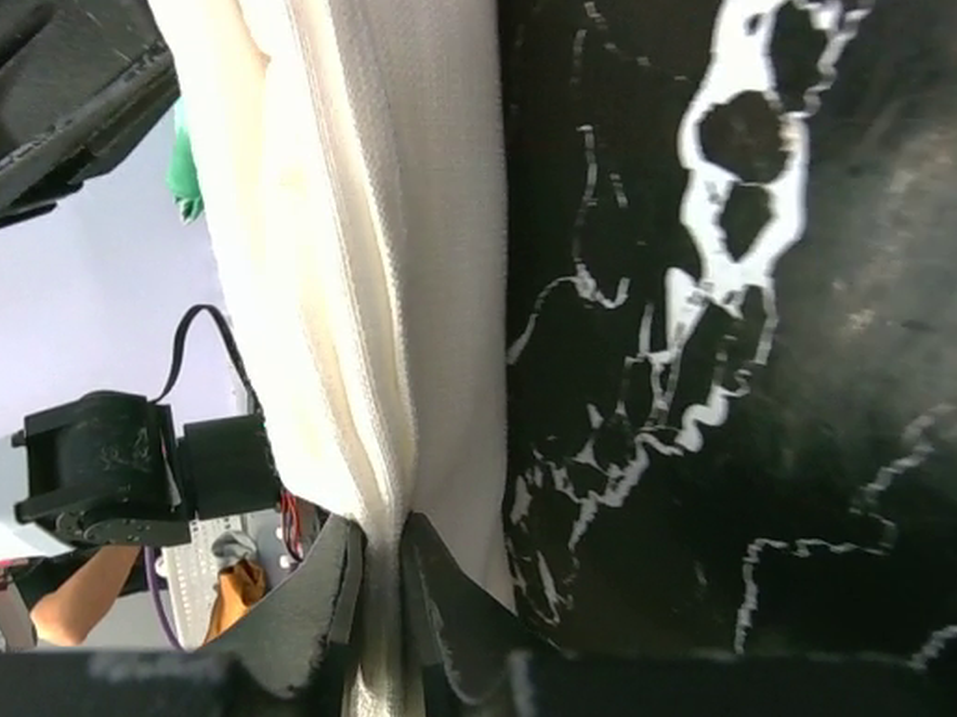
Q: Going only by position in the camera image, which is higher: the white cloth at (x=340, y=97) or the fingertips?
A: the white cloth at (x=340, y=97)
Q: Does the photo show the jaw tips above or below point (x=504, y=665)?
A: above
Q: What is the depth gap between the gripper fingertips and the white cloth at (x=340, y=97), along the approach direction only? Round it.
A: 4 centimeters
